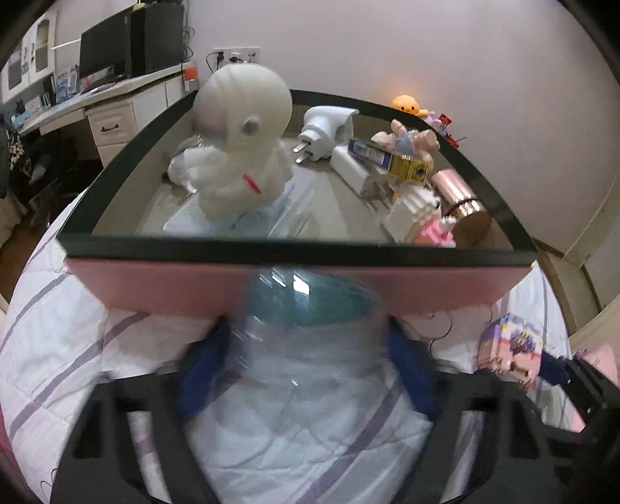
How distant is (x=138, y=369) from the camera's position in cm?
8.7

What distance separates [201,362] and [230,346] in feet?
0.099

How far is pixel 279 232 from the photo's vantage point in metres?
0.116

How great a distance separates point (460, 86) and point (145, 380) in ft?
5.003

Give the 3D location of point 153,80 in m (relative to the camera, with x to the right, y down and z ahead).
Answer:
(-0.630, -0.732, 0.642)

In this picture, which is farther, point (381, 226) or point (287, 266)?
point (381, 226)

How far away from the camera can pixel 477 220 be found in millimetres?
143

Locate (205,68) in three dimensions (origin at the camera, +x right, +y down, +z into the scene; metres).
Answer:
(-0.525, -0.993, 0.895)

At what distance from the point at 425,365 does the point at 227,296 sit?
0.271ft

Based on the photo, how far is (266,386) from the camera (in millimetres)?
97

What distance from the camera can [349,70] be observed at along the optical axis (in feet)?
2.978

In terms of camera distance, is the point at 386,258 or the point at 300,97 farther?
the point at 300,97

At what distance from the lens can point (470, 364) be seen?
111mm

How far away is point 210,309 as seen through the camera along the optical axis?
0.102 meters

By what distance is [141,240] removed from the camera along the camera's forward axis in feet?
0.226

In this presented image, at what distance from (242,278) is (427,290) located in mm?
86

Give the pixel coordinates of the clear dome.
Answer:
[310,341]

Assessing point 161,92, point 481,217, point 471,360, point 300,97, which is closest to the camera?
point 471,360
